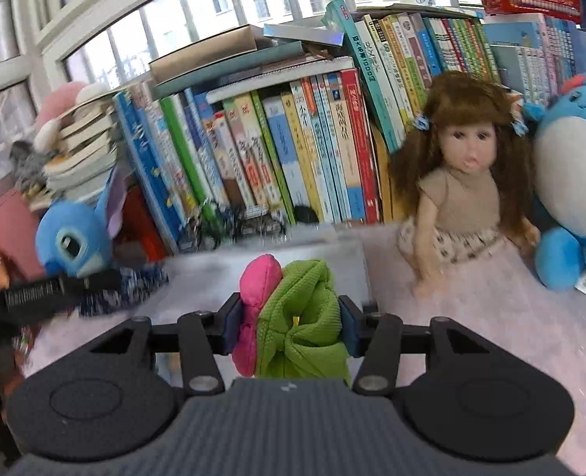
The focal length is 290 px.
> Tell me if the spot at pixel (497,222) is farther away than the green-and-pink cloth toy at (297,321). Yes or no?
Yes.
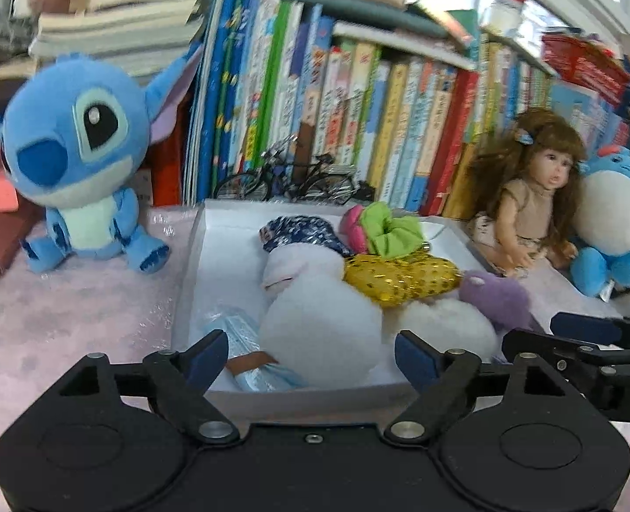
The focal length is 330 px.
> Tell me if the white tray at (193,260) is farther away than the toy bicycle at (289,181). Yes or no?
No.
